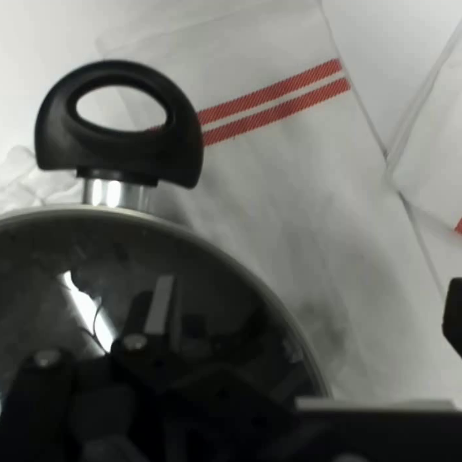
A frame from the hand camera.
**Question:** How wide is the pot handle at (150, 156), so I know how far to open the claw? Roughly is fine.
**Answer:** 76 millimeters

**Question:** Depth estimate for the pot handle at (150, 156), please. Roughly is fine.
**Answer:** 232 millimeters

